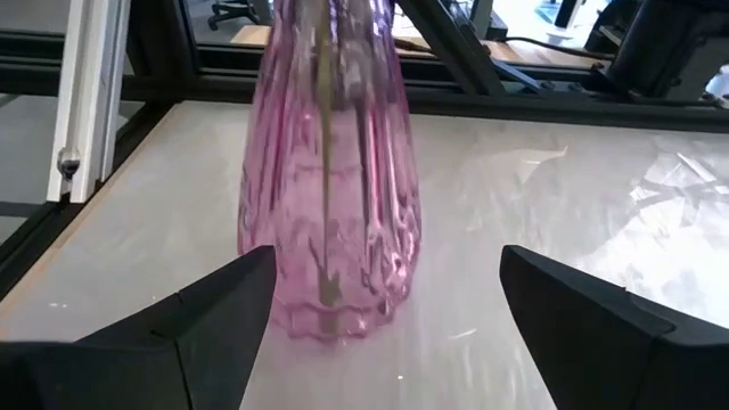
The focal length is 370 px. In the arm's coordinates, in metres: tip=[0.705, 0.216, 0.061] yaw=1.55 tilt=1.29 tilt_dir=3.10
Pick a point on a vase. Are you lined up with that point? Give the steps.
Vase: pixel (340, 289)
Where the gripper would land if lowered straight down: (388, 335)
Offset right in the image ≈ -0.018 m
Offset up in the image ≈ 0.011 m
Image right, in the arm's axes = (cos(yaw), sin(yaw)) = (cos(1.55), sin(1.55)) = (0.021, 1.000)
Image up, in the arm's axes = (-sin(yaw), cos(yaw)) = (-1.000, 0.021)
Move = offset right × image right + offset up × image up = -0.018 × (0.021, 1.000) + 0.011 × (-1.000, 0.021) = (-0.011, -0.018) m
Goal = tip + move = (0.705, 0.216) + (-0.011, -0.018) = (0.694, 0.198) m
Length of the move = √((-0.011)² + (-0.018)²) = 0.021 m
Lined up (within 0.02 m)? 0.021 ≥ 0.02, so no
